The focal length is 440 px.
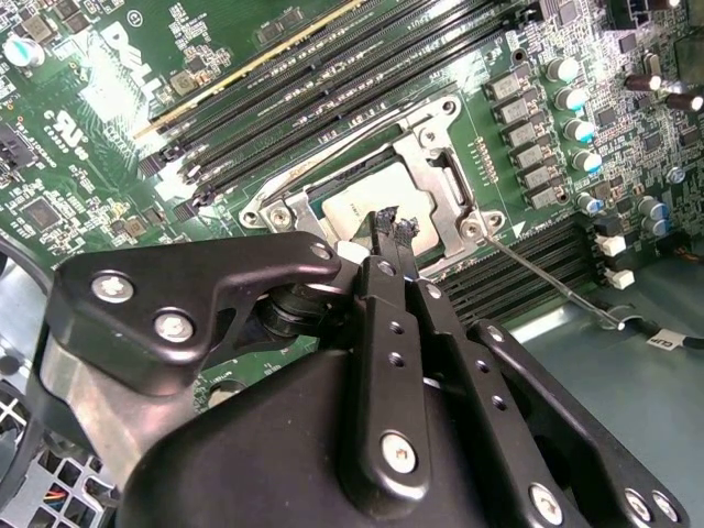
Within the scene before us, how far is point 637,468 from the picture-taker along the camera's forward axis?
0.290 ft

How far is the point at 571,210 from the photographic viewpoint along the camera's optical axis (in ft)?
0.653

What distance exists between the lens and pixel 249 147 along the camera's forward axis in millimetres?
173

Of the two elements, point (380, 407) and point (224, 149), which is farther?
point (224, 149)

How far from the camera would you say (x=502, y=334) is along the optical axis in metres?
0.121

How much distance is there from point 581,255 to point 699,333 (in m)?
0.055

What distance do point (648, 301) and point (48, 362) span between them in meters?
0.231

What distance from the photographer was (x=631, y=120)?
183 millimetres

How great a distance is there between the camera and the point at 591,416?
0.330 ft

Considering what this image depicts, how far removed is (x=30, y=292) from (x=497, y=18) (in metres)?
0.239

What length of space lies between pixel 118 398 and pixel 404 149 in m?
0.136

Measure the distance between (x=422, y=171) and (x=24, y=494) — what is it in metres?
0.236

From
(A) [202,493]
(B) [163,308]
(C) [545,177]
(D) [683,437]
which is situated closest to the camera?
(A) [202,493]

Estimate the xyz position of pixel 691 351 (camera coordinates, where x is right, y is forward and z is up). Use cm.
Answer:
(14.0, 17.7, -3.7)

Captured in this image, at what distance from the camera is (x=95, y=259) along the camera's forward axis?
7.7 centimetres

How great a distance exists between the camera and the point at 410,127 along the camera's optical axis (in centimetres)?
17.4

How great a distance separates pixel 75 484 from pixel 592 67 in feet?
1.038

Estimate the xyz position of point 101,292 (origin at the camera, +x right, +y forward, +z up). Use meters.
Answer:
(-0.041, 0.071, -0.005)

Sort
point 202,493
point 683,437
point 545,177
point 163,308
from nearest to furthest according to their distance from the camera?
point 202,493, point 163,308, point 683,437, point 545,177

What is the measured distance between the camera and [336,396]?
81mm

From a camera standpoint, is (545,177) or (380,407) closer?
(380,407)

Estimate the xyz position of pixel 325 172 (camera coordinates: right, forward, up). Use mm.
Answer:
(-10, 180, 36)
